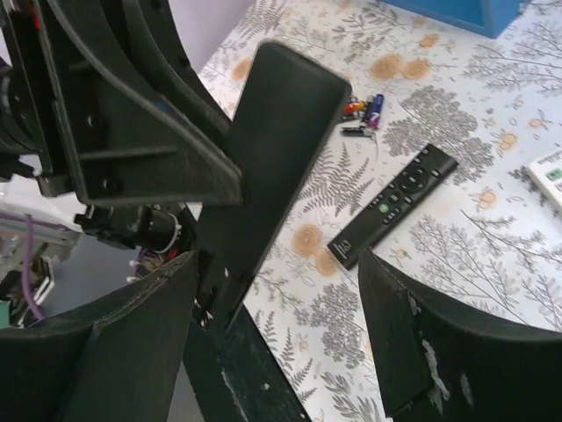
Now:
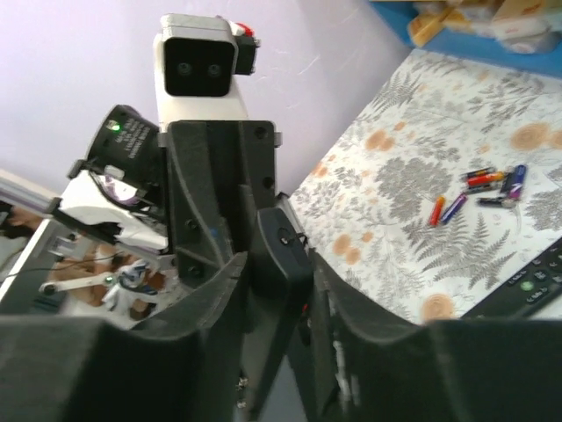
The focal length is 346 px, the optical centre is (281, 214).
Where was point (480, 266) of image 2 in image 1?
[345, 194]
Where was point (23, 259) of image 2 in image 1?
out of view
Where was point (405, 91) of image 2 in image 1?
[272, 16]
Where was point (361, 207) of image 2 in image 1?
hidden
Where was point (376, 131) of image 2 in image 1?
[242, 60]
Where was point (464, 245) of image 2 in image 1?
[330, 175]
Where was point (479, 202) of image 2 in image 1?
[344, 132]
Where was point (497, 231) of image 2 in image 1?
[359, 159]
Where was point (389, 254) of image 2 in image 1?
hidden
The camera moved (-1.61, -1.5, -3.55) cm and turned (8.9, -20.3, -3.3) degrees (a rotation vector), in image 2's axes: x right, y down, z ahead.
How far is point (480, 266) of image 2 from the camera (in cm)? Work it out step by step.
Same point in image 1: (345, 194)
Lens distortion: small
Without the rotation = (345, 194) rotated by (-8.9, 20.3, 3.3) degrees = (487, 258)
Parallax in y = 258 − 266 = -8 px, too small to triangulate
Estimated depth ≈ 38.4 cm
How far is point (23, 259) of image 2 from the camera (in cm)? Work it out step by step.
Same point in image 1: out of view, so can't triangulate
Estimated depth ≈ 83.9 cm
